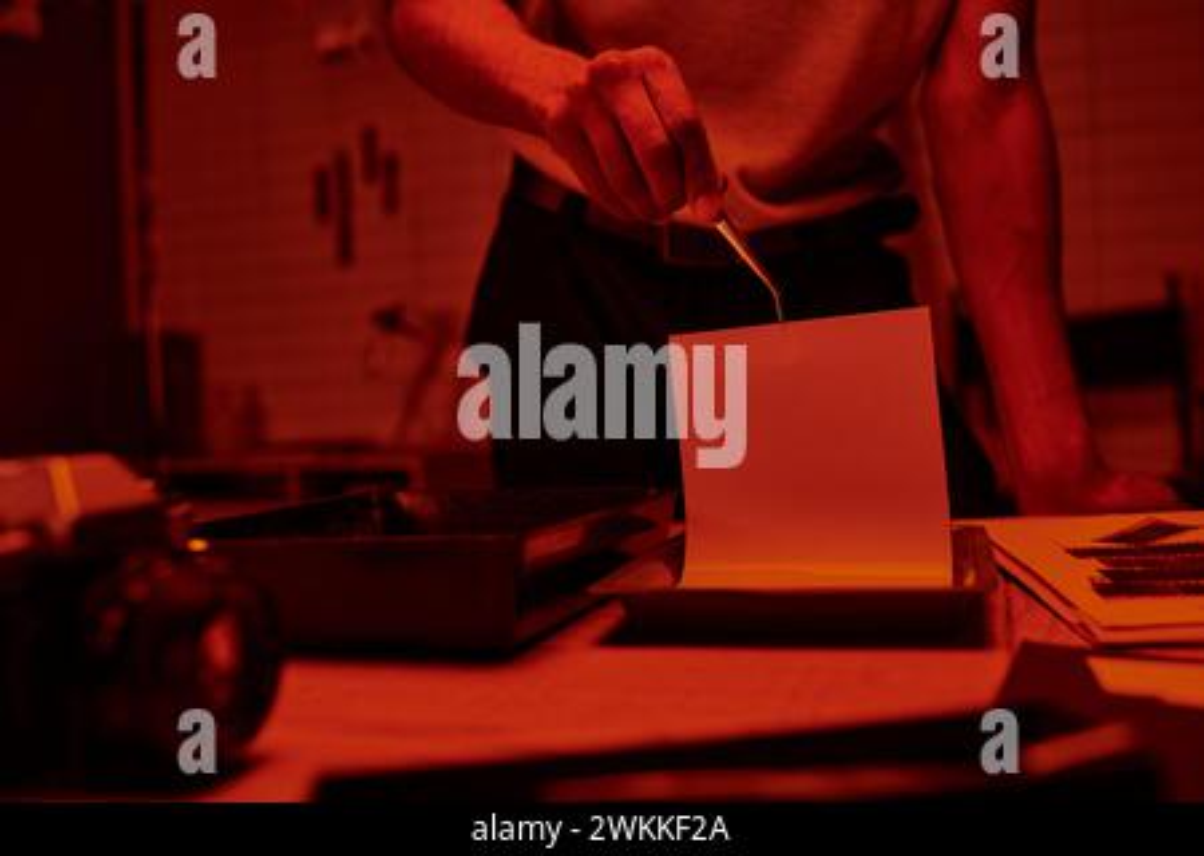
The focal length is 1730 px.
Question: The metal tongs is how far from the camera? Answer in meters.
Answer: The metal tongs has a depth from the camera of 0.984 meters.

